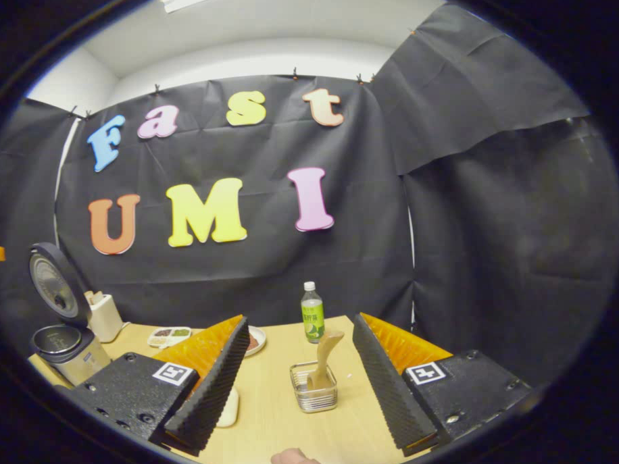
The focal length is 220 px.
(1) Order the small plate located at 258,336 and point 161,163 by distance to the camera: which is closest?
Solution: small plate located at 258,336
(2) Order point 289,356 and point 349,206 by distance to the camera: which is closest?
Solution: point 289,356
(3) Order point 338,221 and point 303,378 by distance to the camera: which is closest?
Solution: point 303,378
